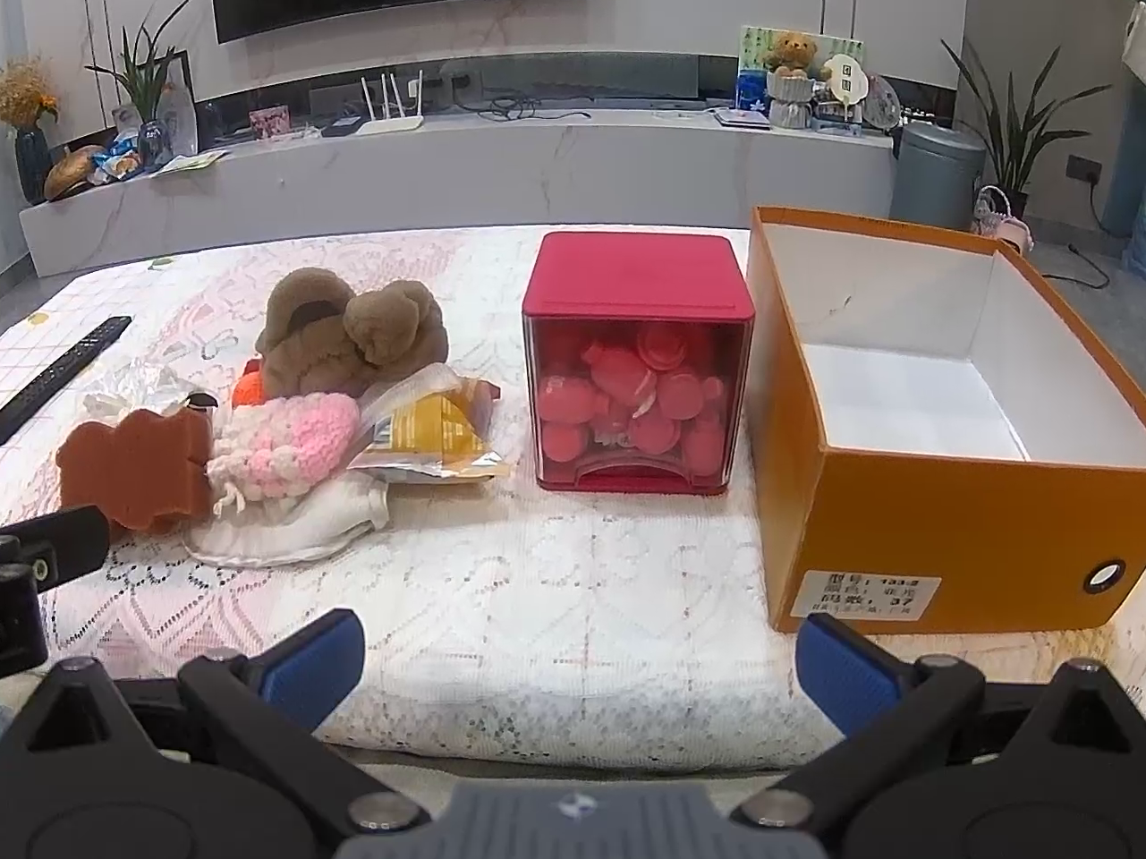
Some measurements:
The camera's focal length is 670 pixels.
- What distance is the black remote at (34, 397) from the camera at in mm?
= 477
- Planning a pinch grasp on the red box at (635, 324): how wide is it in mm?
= 113
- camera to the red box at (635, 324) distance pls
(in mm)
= 334
